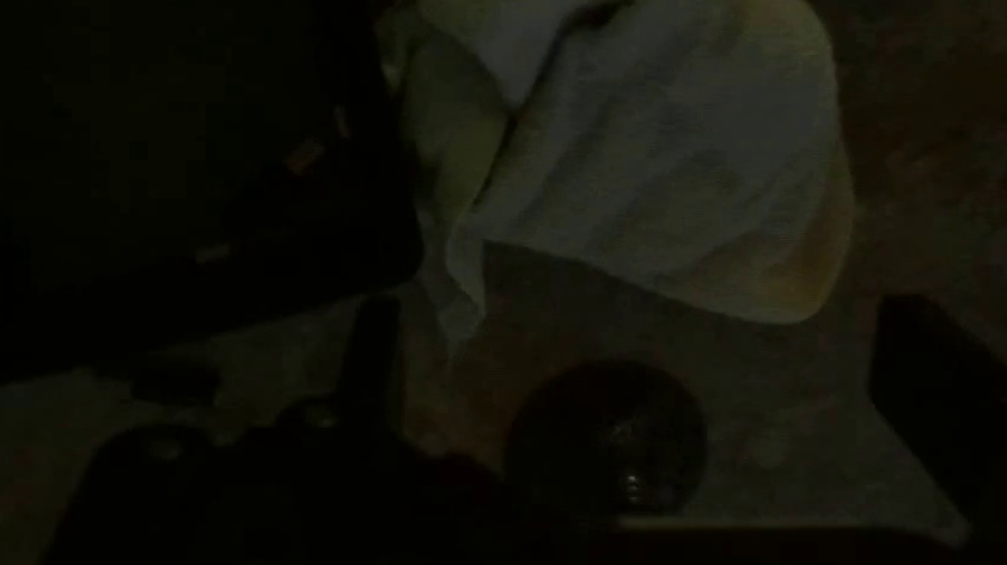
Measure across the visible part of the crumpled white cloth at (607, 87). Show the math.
Real size ≈ 15.0 cm
Opposite edges: (402, 116), (832, 57)
Size in pixels = √((832 − 402)² + (116 − 57)²) = 434 px
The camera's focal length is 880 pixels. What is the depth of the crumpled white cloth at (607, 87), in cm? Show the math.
Distance from the camera = focal length × real size / size in pixels = 880 × 15.0 / 434 = 30.4 cm
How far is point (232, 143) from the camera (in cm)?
33.9
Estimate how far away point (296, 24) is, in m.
0.333
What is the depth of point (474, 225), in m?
0.315
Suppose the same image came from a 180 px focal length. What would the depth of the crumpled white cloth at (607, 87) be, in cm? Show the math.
Distance from the camera = focal length × real size / size in pixels = 180 × 15.0 / 434 = 6.2 cm
